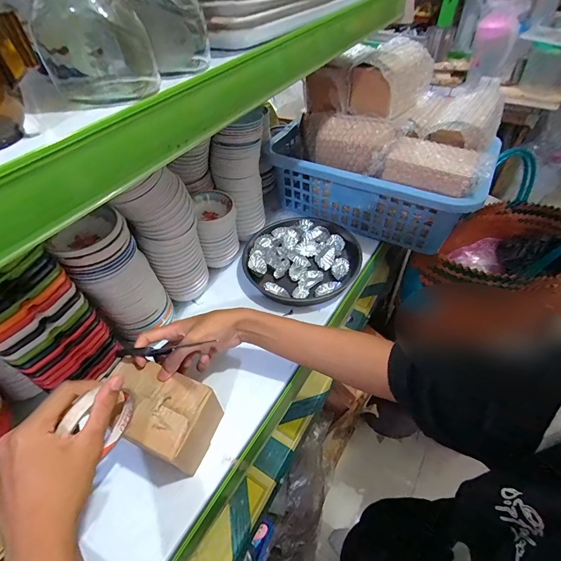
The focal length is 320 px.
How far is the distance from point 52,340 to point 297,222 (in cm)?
46.1

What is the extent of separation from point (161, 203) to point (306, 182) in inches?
12.64

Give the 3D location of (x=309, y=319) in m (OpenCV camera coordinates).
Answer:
(0.049, 0.067, 0.545)

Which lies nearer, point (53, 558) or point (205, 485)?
point (53, 558)

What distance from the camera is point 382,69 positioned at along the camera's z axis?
0.53m

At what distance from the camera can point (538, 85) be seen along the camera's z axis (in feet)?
4.45

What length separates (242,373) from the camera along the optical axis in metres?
0.48

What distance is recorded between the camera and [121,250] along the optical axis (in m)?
0.39

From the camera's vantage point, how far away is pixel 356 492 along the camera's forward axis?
6.863 feet

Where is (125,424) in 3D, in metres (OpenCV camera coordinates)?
(-0.170, 0.158, 0.351)

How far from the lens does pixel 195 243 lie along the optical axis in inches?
20.22

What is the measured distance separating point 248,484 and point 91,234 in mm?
429

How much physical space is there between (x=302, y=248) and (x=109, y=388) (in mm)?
432

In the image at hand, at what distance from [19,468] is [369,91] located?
708 millimetres

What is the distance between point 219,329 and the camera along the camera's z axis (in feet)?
1.33

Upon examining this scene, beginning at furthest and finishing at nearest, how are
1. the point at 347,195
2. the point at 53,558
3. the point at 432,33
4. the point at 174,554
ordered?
the point at 432,33 → the point at 347,195 → the point at 174,554 → the point at 53,558

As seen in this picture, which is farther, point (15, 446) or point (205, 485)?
point (205, 485)

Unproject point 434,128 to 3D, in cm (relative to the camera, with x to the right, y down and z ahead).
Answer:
(26.5, -26.3, 55.1)

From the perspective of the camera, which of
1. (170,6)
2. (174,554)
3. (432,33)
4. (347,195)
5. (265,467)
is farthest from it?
(432,33)

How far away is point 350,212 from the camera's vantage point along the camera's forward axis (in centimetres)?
64.4

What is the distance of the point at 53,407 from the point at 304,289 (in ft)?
1.29

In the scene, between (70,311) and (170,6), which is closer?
(170,6)

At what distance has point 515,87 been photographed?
4.468 feet
